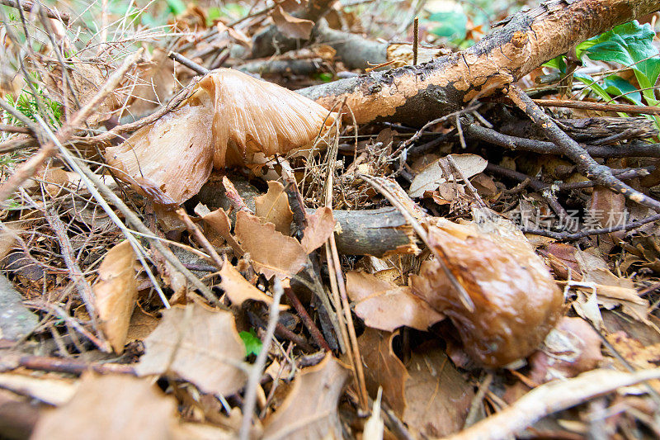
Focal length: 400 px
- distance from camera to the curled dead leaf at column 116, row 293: 0.124 m
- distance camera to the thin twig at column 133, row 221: 0.129 m
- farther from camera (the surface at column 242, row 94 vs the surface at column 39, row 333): the surface at column 242, row 94
